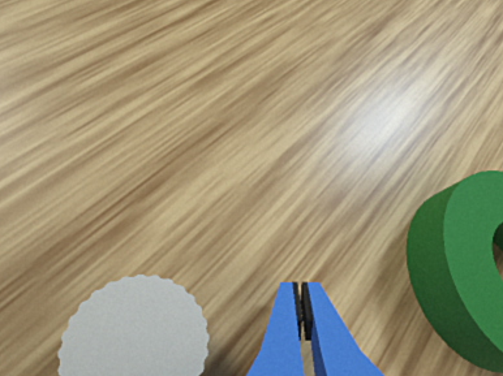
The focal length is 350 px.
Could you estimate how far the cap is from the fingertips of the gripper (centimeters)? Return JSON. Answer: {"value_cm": 5.0}
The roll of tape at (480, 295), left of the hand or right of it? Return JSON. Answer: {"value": "right"}
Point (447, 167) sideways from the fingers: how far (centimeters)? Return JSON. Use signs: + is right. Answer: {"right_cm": 7.0}
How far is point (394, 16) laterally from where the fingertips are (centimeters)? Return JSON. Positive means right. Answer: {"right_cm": 5.7}
